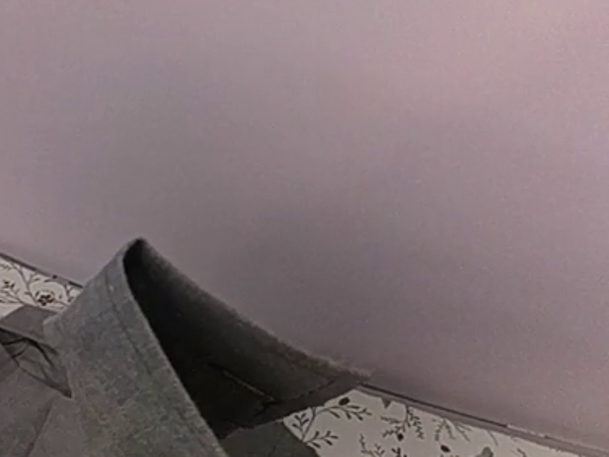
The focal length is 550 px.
Query: For the log: distance between the spot at pixel (x=570, y=93) and the spot at pixel (x=345, y=8) in millimeters? Tell me briefly.
Result: Around 155 mm, point to point.
Query: For the log: distance between the spot at pixel (x=279, y=136) and the spot at pixel (x=18, y=33) in millimeters? Tell me briefly.
Result: Around 242 mm, point to point.
Query: For the log: distance between the spot at pixel (x=132, y=67) and the spot at pixel (x=282, y=430) in millimeters? Tell me briefly.
Result: Around 321 mm, point to point.
Query: Checking: how far is the spot at pixel (x=279, y=136) from my camera right now in millimeters? Tell me briefly.
Result: It's 399 mm away.
Query: Depth-wise, the spot at pixel (x=345, y=8) or the spot at pixel (x=132, y=67): which comes first? Tell me briefly.
Result: The spot at pixel (x=345, y=8), it seems.
Query: What depth does the camera see the spot at pixel (x=570, y=93) at in millimeters? Tell me briefly.
Result: Close to 323 mm.
